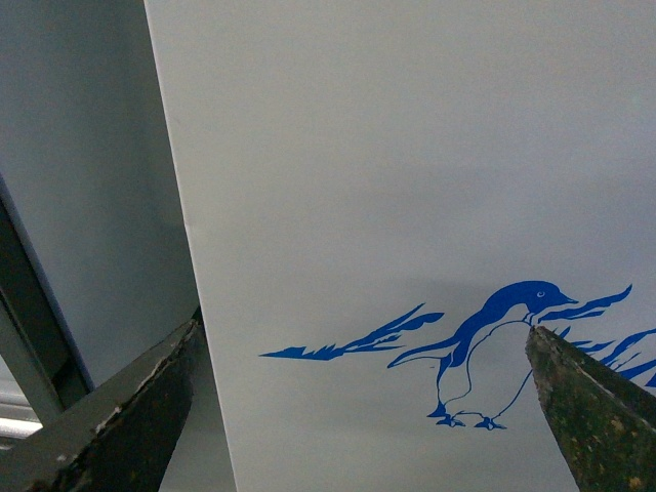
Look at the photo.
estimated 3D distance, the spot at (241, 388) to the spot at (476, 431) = 15.8 centimeters
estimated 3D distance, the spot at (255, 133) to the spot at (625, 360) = 23.5 centimeters
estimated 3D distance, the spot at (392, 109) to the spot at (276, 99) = 4.9 centimeters
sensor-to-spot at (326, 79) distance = 16.6 centimeters
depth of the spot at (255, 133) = 18.0 centimeters
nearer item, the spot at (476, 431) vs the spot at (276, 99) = the spot at (276, 99)
